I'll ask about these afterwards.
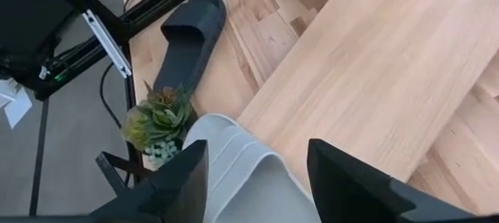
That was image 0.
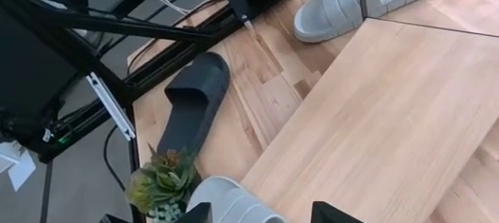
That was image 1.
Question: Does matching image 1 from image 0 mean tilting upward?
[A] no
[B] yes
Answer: B

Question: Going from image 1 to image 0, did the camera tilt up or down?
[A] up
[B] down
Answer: B

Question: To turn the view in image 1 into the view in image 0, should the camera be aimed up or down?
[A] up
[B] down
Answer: B

